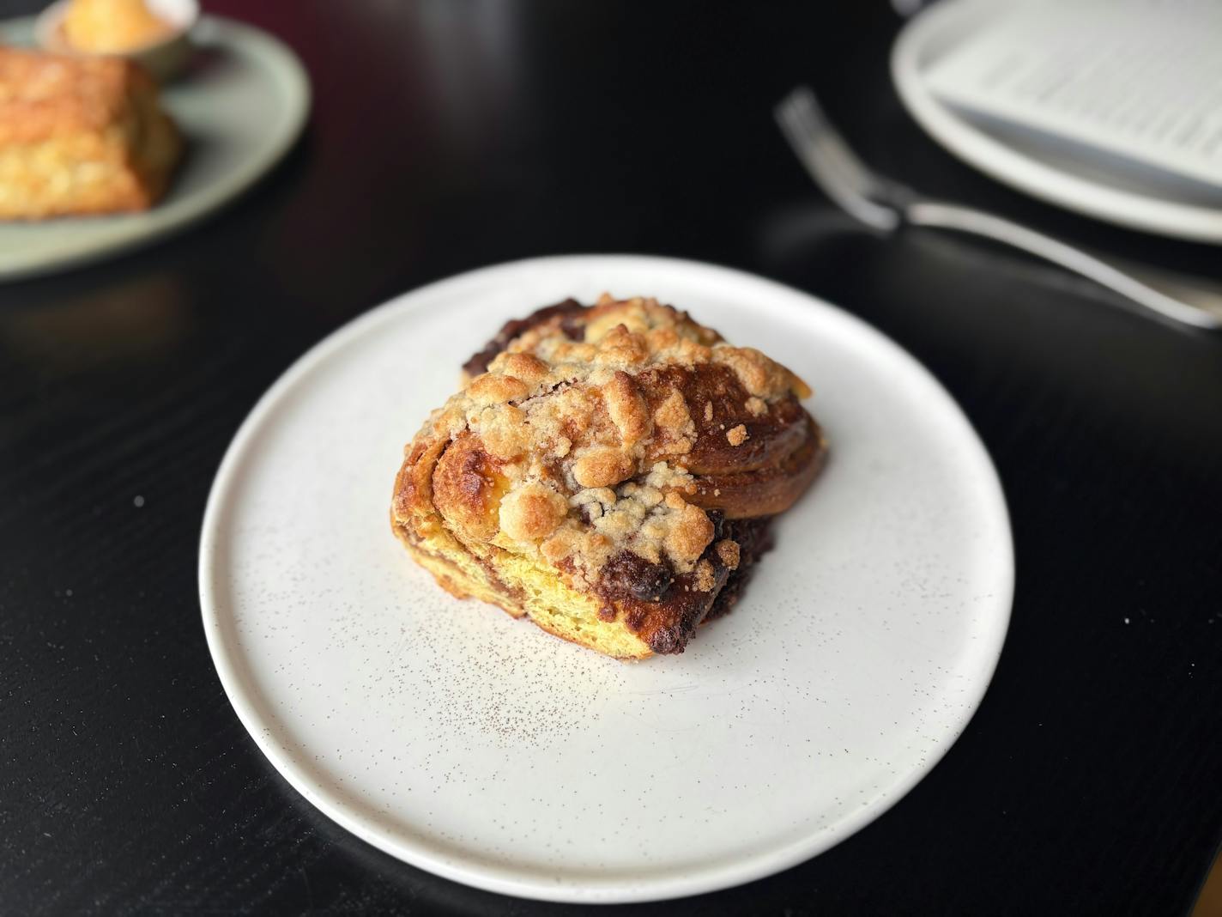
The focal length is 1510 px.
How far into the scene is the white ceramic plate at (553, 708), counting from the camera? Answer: approx. 14.8 in
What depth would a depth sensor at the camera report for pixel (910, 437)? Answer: approx. 17.3 in
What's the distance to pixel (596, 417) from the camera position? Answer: approx. 15.1 in
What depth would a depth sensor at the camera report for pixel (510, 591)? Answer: approx. 15.3 in
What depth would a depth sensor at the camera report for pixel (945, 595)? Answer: approx. 15.6 in
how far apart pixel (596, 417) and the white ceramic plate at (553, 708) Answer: approx. 2.9 in
